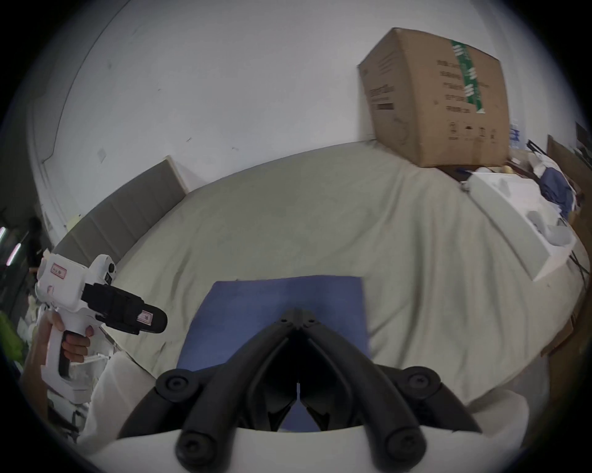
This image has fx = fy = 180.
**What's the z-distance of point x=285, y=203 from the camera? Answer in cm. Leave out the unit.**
49.3

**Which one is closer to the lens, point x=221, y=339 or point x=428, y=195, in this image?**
point x=221, y=339

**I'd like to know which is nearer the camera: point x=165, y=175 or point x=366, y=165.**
point x=366, y=165

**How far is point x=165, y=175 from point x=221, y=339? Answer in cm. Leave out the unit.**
141.9

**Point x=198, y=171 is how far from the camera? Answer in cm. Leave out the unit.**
121.2

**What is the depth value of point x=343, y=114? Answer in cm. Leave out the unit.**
88.0

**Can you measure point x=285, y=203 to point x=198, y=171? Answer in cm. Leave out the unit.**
112.7

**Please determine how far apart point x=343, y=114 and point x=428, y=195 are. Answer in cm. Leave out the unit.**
85.1

